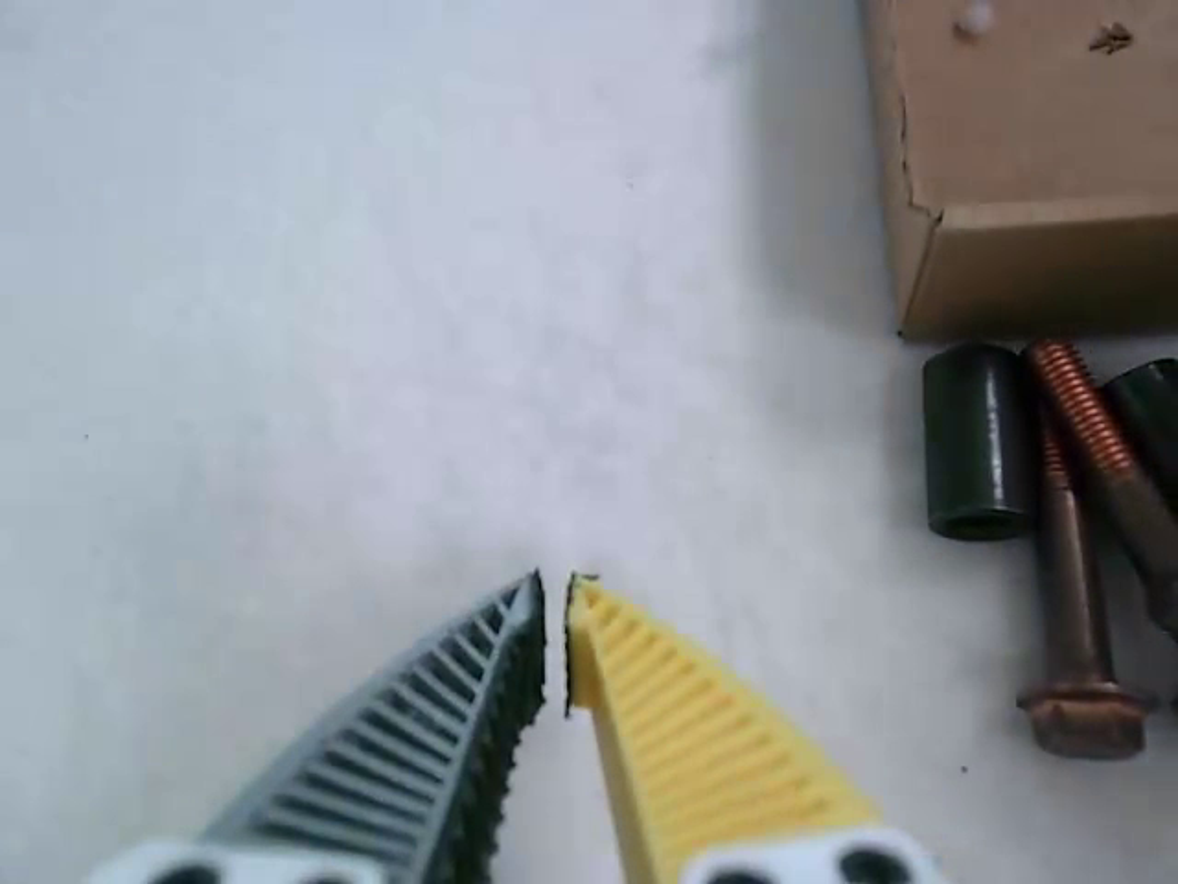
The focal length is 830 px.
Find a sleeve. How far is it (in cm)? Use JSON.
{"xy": [974, 444], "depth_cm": 17.3}
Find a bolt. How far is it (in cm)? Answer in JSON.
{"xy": [1086, 551], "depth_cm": 16.3}
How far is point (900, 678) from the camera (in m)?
0.171
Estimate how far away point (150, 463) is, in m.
0.209
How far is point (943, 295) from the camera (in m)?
0.182
